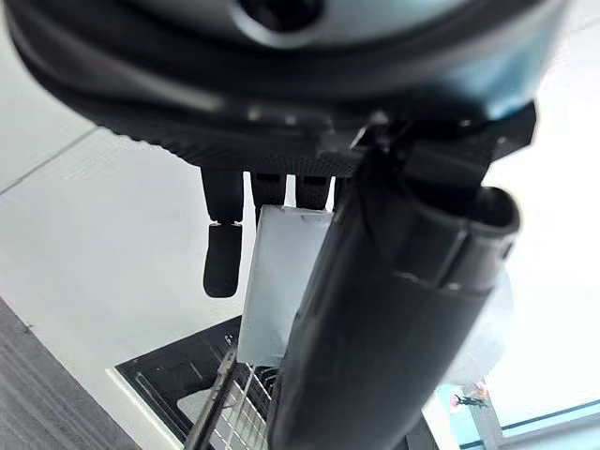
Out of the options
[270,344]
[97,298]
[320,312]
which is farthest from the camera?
[97,298]

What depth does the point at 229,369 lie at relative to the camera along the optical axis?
0.62m

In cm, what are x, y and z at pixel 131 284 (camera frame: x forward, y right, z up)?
(61.9, -39.2, -10.4)

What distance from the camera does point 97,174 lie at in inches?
21.07

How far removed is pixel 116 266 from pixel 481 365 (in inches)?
27.35

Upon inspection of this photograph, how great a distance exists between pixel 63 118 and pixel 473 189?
27.00 inches

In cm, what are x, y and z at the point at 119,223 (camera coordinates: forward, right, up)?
(56.8, -38.4, 2.7)

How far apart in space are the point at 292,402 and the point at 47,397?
2.930 feet

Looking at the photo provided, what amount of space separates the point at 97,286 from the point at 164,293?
0.16m

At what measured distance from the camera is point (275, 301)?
10.1cm

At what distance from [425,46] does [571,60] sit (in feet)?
2.05

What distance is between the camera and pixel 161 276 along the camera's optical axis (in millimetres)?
601

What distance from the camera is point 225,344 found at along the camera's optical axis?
2.142ft

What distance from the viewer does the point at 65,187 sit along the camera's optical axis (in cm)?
55.4

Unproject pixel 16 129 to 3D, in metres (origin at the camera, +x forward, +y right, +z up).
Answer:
(0.526, -0.557, 0.203)

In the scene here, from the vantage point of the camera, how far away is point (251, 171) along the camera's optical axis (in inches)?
3.61

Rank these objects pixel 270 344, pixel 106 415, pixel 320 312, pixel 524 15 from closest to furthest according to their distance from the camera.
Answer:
pixel 524 15, pixel 320 312, pixel 270 344, pixel 106 415

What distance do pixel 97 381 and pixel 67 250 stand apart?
0.38 m

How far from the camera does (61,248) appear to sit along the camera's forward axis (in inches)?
23.95

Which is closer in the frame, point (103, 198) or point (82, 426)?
point (103, 198)

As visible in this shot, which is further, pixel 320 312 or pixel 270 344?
pixel 270 344

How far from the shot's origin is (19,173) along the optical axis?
21.96 inches

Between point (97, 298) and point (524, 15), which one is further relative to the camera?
point (97, 298)
